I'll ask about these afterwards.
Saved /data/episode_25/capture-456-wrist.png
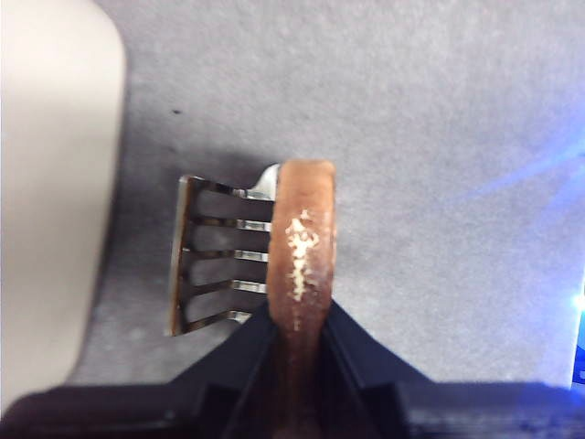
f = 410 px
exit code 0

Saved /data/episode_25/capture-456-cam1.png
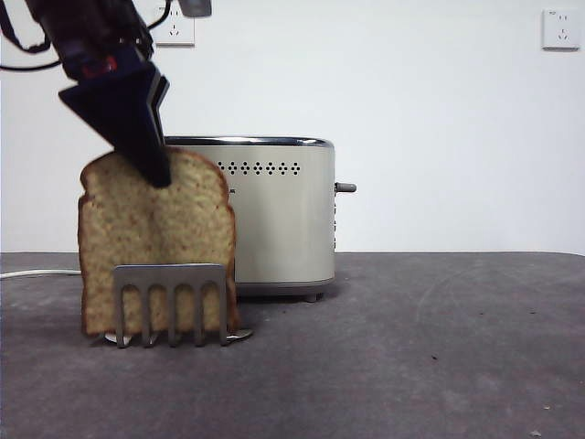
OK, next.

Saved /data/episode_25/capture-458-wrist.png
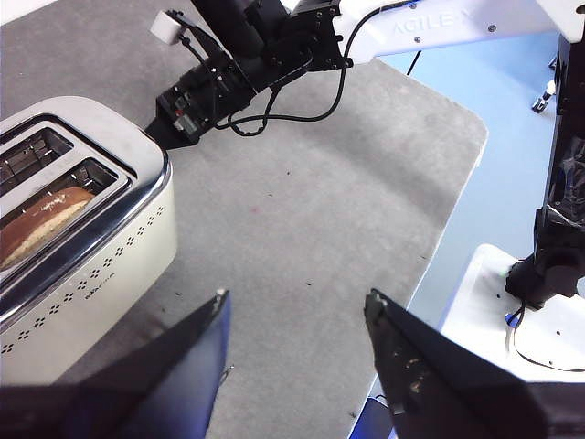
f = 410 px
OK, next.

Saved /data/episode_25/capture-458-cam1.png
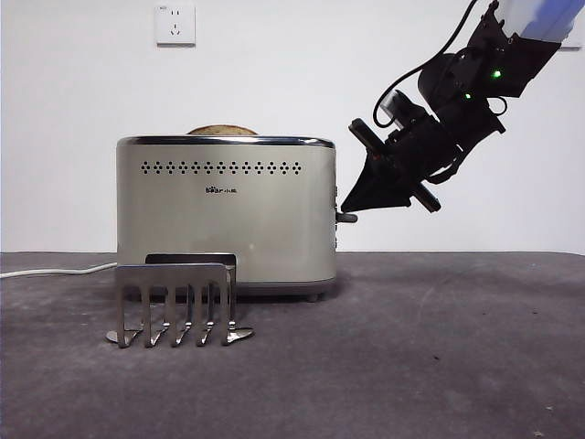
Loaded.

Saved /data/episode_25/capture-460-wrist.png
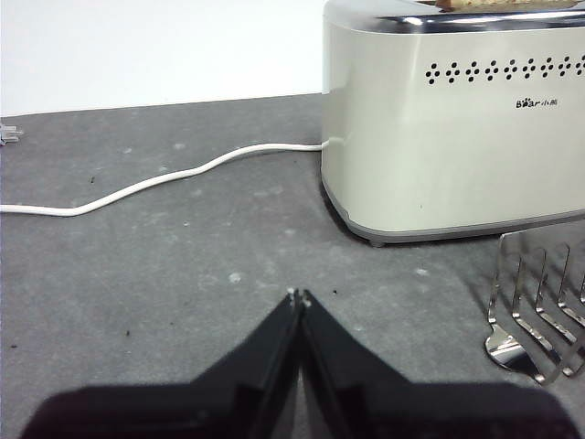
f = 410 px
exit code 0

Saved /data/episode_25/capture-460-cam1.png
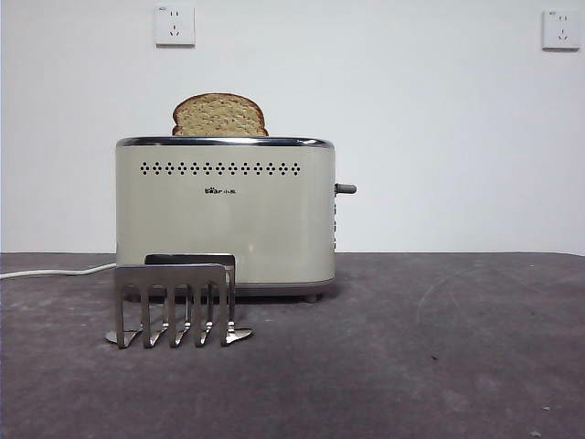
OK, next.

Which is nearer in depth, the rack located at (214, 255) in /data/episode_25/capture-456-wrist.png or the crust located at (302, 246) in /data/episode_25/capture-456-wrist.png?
crust
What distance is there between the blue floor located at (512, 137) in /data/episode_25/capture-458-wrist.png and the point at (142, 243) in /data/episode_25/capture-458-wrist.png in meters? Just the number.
1.933
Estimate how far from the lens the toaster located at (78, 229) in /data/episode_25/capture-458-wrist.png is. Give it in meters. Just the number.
0.333
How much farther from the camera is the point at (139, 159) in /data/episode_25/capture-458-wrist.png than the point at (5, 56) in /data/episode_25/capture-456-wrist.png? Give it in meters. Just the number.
0.221
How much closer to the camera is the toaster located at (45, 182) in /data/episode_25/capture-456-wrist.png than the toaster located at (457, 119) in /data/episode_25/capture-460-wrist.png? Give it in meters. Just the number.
0.088
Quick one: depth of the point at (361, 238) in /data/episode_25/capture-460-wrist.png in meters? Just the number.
0.368
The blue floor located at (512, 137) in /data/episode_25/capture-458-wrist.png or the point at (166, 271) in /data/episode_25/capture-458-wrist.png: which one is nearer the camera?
point at (166, 271) in /data/episode_25/capture-458-wrist.png
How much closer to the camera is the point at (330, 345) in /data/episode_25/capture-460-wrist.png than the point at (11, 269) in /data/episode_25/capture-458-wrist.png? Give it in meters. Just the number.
0.207
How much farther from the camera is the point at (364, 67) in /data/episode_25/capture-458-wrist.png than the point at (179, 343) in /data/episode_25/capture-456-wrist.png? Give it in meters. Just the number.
0.564
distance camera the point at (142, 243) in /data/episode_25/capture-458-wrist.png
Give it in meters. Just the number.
0.402
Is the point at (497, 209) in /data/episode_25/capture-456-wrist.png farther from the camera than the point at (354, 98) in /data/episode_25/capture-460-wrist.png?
Nope
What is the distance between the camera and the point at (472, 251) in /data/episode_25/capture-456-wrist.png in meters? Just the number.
0.245
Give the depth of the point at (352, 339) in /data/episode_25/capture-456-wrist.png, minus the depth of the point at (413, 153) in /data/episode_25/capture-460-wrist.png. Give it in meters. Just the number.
-0.195
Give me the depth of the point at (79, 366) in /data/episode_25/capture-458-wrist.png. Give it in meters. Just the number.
0.448
